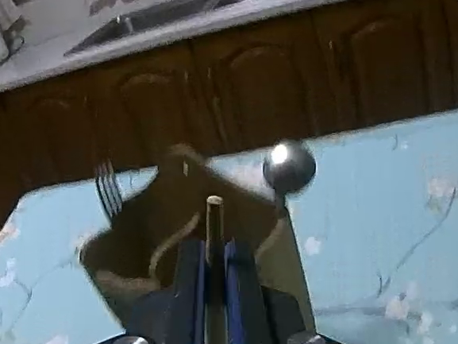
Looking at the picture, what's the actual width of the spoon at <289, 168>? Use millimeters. 35
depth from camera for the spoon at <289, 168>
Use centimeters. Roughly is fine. 31
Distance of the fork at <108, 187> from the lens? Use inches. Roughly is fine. 15
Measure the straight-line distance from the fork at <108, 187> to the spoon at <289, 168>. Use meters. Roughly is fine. 0.15
